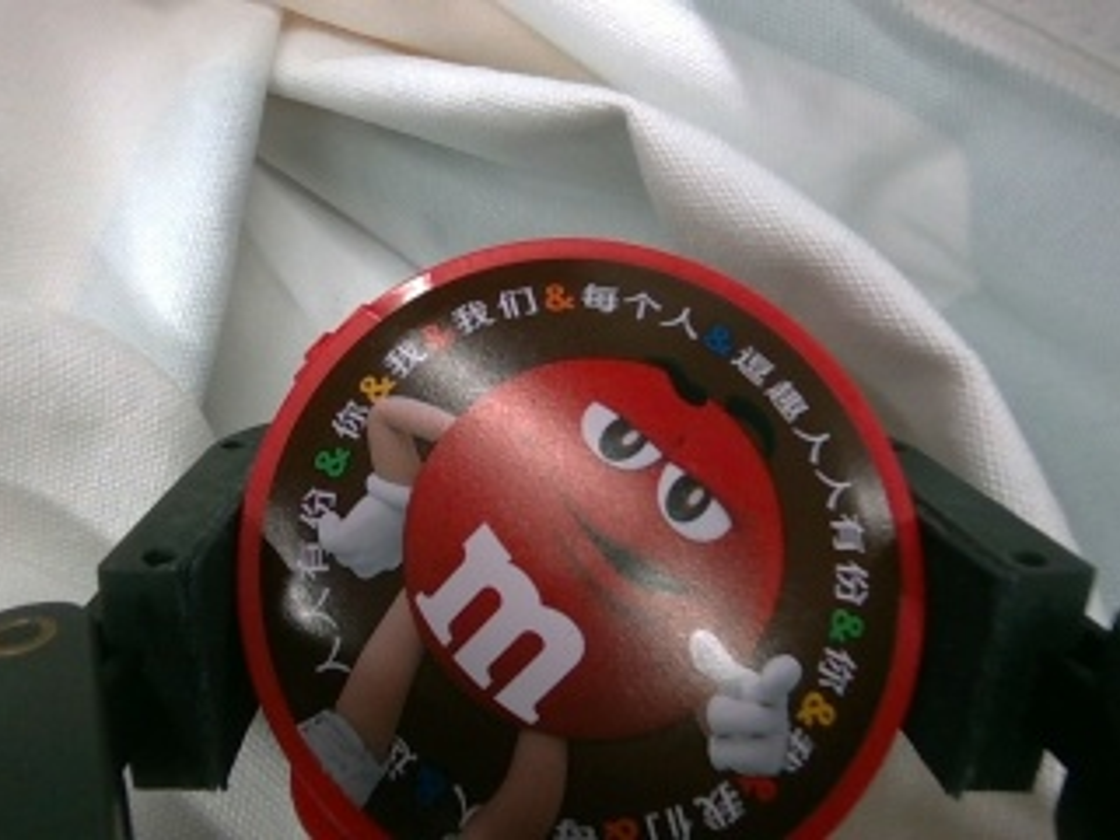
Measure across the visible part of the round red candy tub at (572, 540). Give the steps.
True size: about 6.5 cm
Opposite edges: (243, 540), (915, 540)
Size in pixels = 915 - 243 = 672 px
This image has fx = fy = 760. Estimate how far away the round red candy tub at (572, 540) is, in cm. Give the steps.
Distance from the camera = focal length * true size / size in pixels = 760 * 6.5 / 672 = 7.4 cm
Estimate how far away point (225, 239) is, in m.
0.13
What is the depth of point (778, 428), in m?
0.07
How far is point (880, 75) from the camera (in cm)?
11.6
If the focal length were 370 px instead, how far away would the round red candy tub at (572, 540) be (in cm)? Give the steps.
Distance from the camera = focal length * true size / size in pixels = 370 * 6.5 / 672 = 3.6 cm
